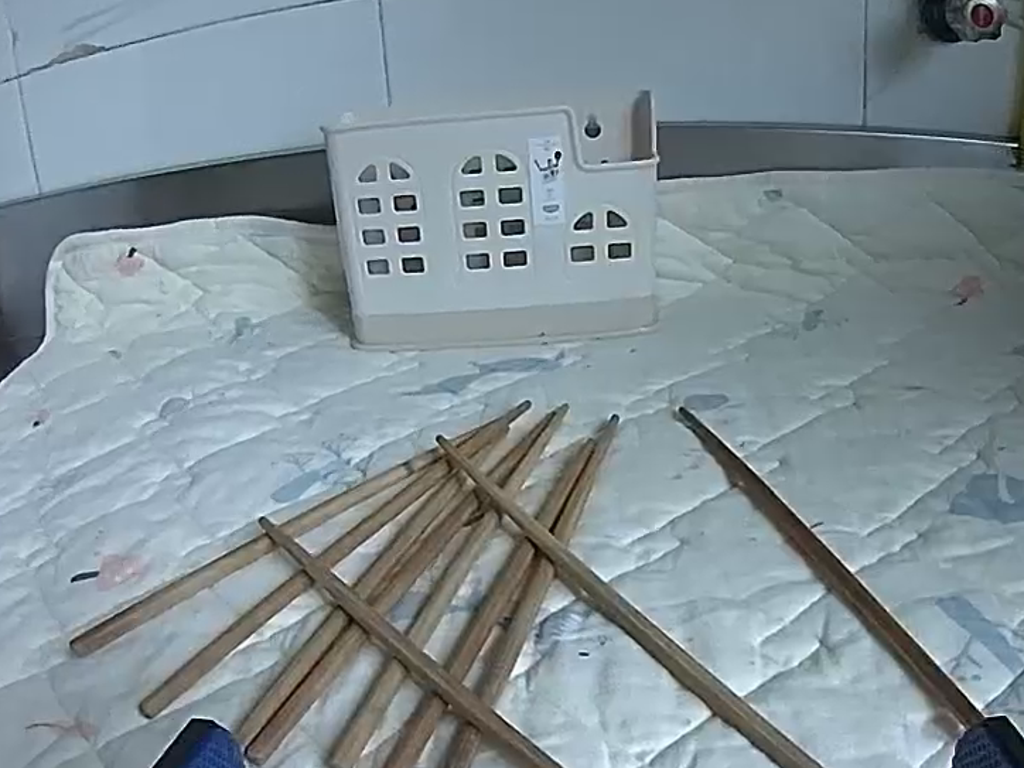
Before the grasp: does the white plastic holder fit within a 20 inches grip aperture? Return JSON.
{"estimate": true}
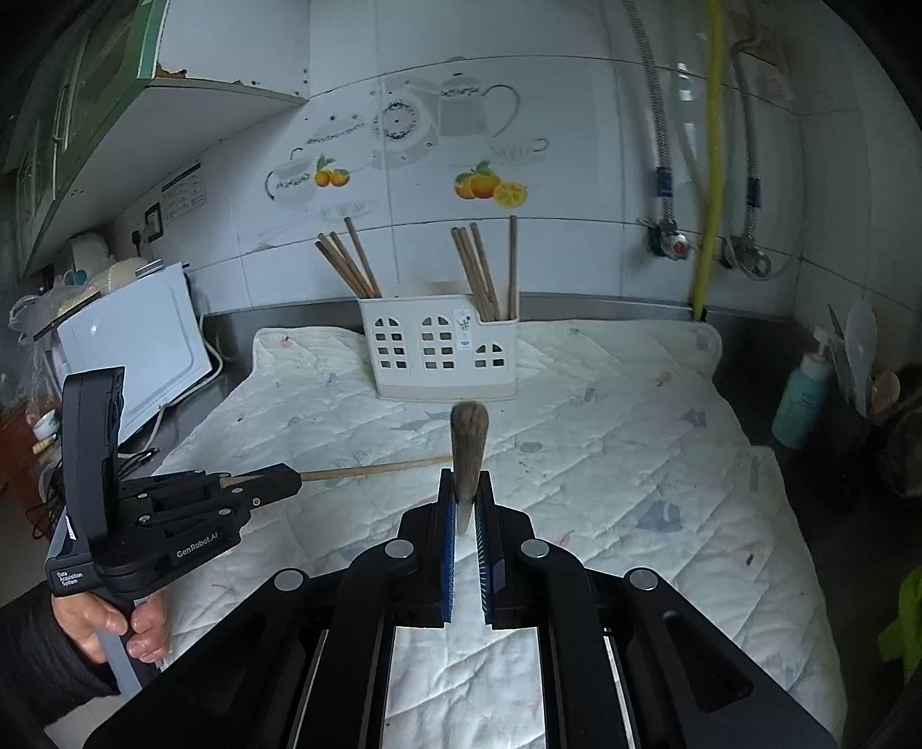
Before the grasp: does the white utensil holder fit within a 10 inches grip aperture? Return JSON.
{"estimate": true}
